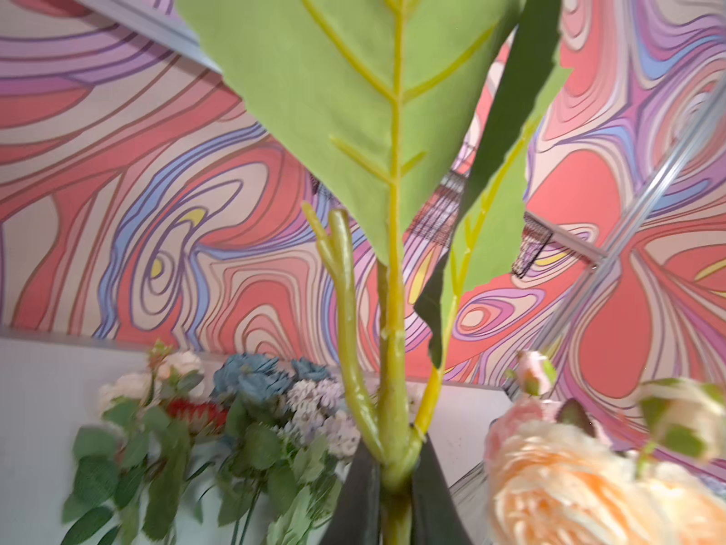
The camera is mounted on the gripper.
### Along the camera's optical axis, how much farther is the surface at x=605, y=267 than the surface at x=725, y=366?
229 millimetres

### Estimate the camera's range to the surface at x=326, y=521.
373 millimetres

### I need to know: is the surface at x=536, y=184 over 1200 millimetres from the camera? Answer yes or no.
No

